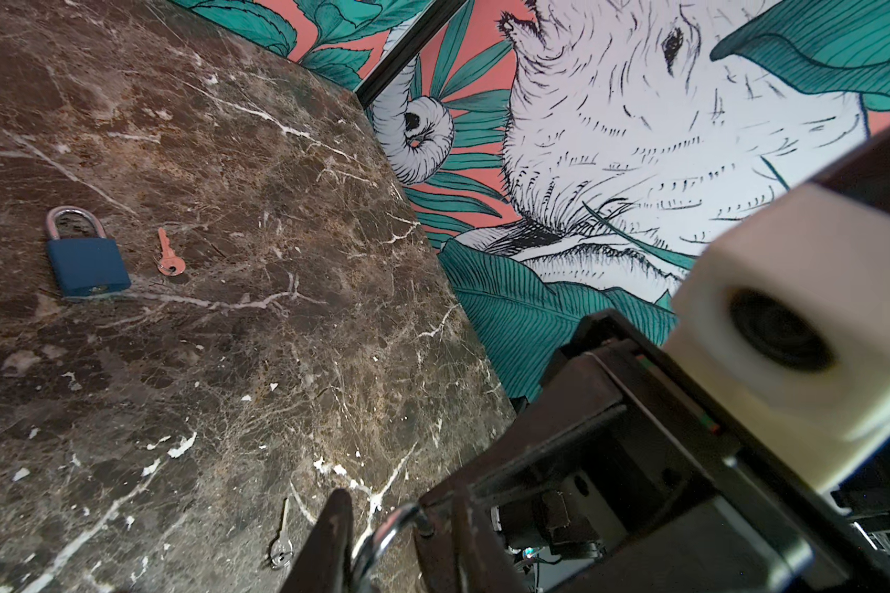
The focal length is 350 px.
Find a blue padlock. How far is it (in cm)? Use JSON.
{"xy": [89, 267], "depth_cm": 24.3}
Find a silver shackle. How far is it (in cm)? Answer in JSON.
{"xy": [57, 211], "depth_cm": 24.4}
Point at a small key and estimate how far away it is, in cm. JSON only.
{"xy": [169, 265], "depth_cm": 29.4}
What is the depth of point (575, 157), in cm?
64.0
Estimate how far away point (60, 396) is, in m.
0.215
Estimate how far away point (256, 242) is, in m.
0.380
